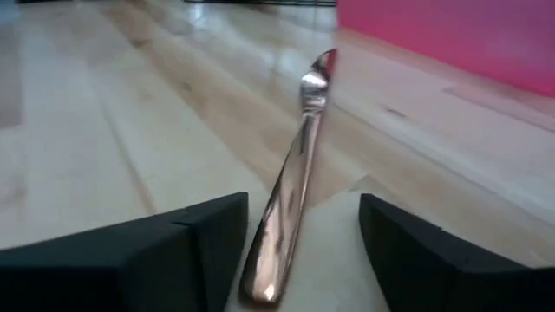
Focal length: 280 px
### Give the distance from the end effector fingertips to the handle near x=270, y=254.
1: 2.4 cm
2: 3.6 cm
2

